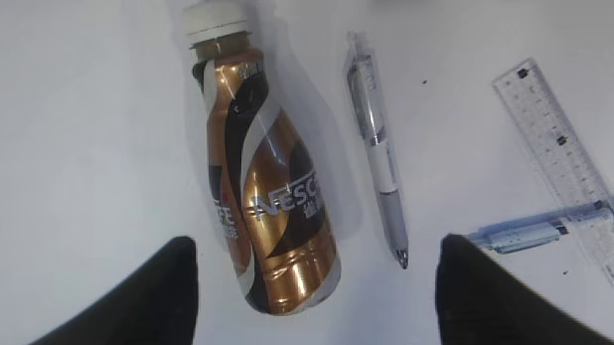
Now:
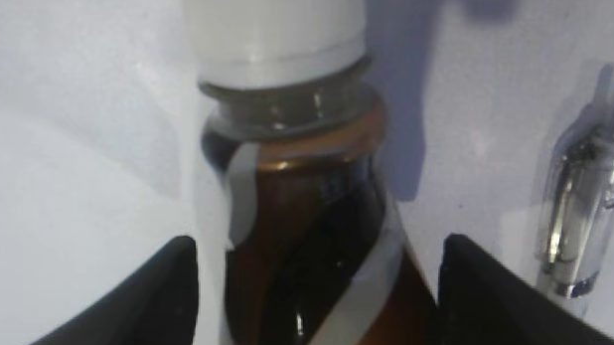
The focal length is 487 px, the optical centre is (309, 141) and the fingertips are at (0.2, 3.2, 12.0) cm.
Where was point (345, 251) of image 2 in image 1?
[255, 97]
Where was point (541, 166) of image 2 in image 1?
[339, 82]
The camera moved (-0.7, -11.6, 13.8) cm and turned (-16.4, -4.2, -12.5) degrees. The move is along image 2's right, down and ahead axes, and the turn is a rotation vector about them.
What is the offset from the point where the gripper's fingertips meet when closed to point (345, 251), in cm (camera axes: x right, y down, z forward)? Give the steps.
Match in image 1: (255, 97)
Lens distortion: small
Corrected for the turn = (255, 97) rotated by (16.4, 4.2, 12.5) degrees = (316, -58)
Parallax in y = -58 - 251 = -309 px
Pixels from centre = -58 - 141 = -199 px
Depth = (focal length * move down - pixels from centre * move ahead) / parallax = (487 * (-11.6) - (-199) * 13.8) / (-309) = (-5649.2 - (-2746.2)) / (-309) = -2903 / (-309) = 9.4 cm
Right of the camera = (x - centre x) * depth / focal length = (345 - 309) * 9.4 / 487 = 0.7 cm
Down from the camera = (y - centre y) * depth / focal length = (251 - 141) * 9.4 / 487 = 2.1 cm
Offset = (right, down, depth) - fingertips = (0.7, 2.1, 9.4) - (0.2, 3.2, 12.0) = (0.5, -1.1, -2.6) cm
If I closed now, would that point be between the fingertips? no
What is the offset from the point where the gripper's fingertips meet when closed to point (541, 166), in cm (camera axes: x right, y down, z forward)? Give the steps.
Match in image 1: (339, 82)
Lens distortion: small
Corrected for the turn = (339, 82) rotated by (16.4, 4.2, 12.5) degrees = (408, -56)
Parallax in y = -56 - 166 = -222 px
Pixels from centre = -56 - 141 = -197 px
Depth = (focal length * move down - pixels from centre * move ahead) / parallax = (487 * (-11.6) - (-197) * 13.8) / (-222) = (-5649.2 - (-2718.6)) / (-222) = -2930.6 / (-222) = 13.2 cm
Right of the camera = (x - centre x) * depth / focal length = (541 - 309) * 13.2 / 487 = 6.3 cm
Down from the camera = (y - centre y) * depth / focal length = (166 - 141) * 13.2 / 487 = 0.7 cm
Offset = (right, down, depth) - fingertips = (6.3, 0.7, 13.2) - (0.2, 3.2, 12.0) = (6.1, -2.5, 1.2) cm
If I closed now, would that point be between the fingertips? no
